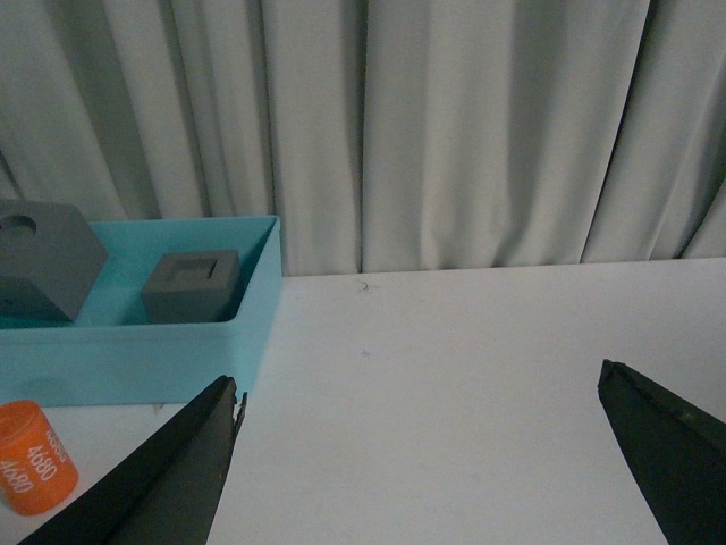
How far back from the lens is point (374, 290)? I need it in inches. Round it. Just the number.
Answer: 25
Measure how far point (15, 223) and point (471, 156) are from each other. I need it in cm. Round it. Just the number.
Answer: 53
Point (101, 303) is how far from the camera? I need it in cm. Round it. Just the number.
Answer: 61
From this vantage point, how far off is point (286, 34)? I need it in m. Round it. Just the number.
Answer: 0.48
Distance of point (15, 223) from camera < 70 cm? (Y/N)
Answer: Y
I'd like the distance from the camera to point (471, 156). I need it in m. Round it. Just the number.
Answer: 0.58
